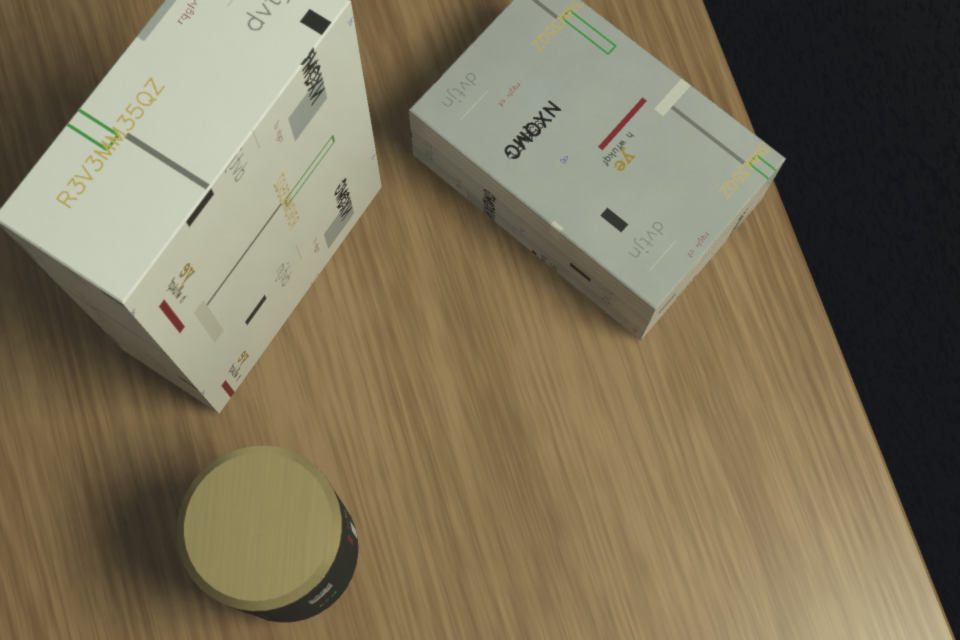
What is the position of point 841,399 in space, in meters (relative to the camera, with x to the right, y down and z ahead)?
(0.195, 0.043, 0.754)

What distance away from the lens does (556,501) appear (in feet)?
2.42

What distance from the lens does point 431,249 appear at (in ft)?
2.54

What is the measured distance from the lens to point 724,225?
711mm

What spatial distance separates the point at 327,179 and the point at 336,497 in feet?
0.52

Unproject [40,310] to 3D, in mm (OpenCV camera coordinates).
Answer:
(-240, -5, 763)

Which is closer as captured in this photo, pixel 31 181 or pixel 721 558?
pixel 31 181

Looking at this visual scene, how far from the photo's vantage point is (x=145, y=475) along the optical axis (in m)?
0.74

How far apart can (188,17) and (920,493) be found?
78.8cm

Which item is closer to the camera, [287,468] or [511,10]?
[287,468]

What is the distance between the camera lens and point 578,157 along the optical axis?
0.72m

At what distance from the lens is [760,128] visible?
125.7cm

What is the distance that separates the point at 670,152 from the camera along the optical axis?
2.366 ft

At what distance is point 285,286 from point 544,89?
16.9cm

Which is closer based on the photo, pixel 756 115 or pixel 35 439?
pixel 35 439

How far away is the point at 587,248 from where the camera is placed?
2.321 ft

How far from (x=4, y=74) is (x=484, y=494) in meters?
0.36
